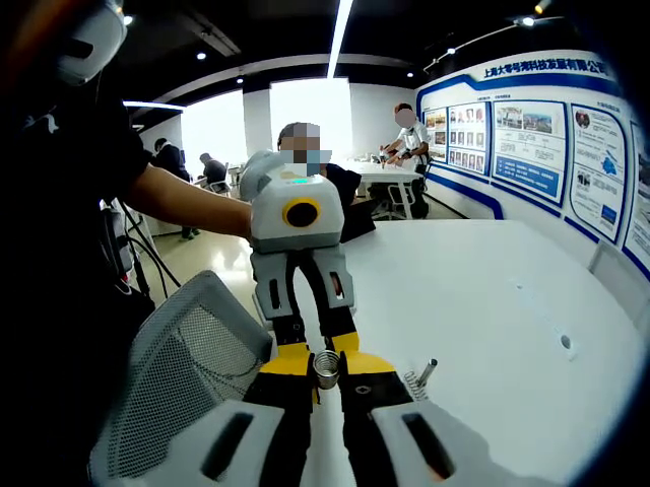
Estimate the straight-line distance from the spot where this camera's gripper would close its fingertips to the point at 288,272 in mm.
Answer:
81

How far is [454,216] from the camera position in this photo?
9.882 ft

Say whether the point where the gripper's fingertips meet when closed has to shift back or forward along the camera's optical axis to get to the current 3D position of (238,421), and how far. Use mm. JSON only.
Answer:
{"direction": "back", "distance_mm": 81}

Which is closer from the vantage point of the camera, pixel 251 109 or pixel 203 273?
pixel 203 273

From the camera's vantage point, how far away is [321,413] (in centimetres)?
22.1

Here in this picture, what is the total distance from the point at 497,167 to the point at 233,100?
16.484 feet

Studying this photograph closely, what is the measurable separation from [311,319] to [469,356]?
0.294 m

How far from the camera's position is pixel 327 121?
3.819m

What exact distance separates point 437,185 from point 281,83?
3807 mm

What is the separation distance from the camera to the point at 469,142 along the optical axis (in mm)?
2366

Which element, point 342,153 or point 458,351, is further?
point 342,153

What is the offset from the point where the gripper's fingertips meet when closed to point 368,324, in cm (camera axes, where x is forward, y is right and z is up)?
(23.8, 6.6, -6.8)

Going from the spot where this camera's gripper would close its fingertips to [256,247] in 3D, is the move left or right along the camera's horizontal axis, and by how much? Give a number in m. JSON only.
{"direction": "left", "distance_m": 0.065}

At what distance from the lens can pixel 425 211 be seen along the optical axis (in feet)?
8.296

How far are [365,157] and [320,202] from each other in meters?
3.966

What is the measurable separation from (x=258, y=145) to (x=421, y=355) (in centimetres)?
470.7

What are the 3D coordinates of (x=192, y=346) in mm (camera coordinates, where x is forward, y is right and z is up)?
(220, -179, -125)

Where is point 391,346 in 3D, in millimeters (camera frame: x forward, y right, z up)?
(315, 102, -155)

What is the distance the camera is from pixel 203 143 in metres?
3.849

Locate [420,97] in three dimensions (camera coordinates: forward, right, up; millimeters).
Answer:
(3361, 1948, 3247)

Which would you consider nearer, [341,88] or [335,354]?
[335,354]

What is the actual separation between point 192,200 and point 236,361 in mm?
245

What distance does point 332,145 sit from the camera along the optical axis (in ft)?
13.246

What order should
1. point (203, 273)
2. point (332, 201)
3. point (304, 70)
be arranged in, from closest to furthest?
point (332, 201), point (203, 273), point (304, 70)

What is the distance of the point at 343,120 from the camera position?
381.4 cm

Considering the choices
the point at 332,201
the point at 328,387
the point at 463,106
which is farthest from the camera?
the point at 463,106

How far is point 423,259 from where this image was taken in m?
0.546
